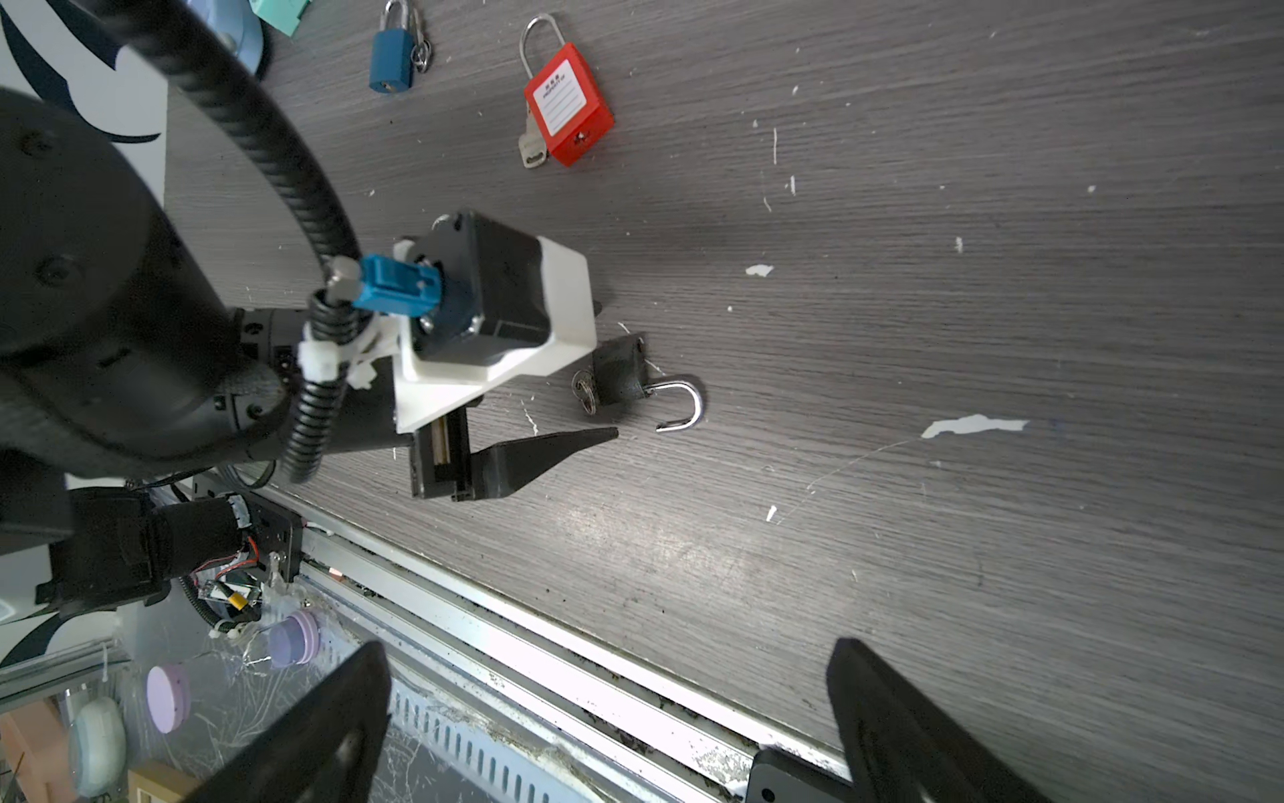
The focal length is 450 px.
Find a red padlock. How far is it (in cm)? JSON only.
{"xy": [564, 98], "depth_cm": 25.6}
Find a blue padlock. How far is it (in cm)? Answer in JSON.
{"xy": [394, 40], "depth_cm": 33.2}
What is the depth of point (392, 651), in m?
0.359
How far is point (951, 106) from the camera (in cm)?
19.0
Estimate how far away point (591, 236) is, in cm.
27.2
